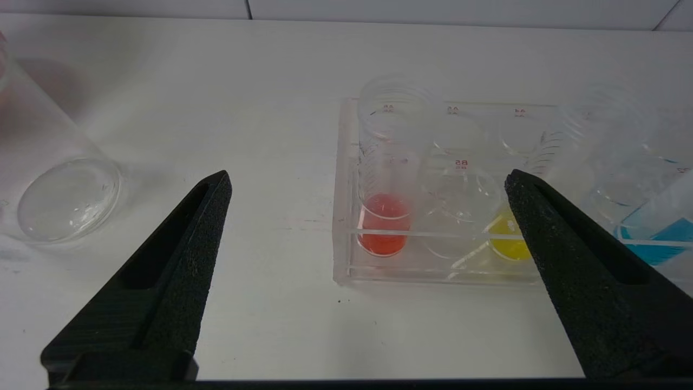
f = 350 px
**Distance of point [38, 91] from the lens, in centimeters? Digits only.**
30.1

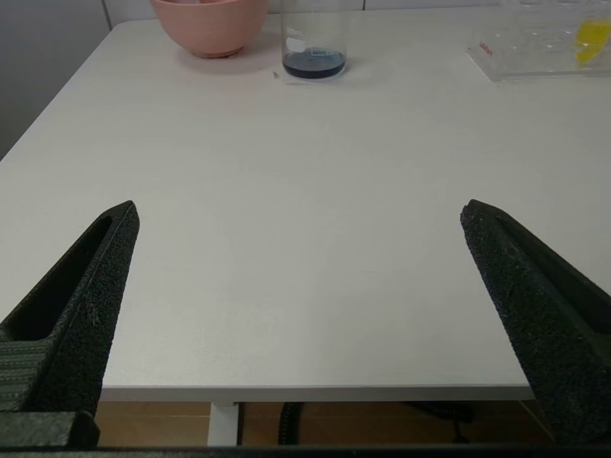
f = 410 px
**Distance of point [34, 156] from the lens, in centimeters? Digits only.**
36.2

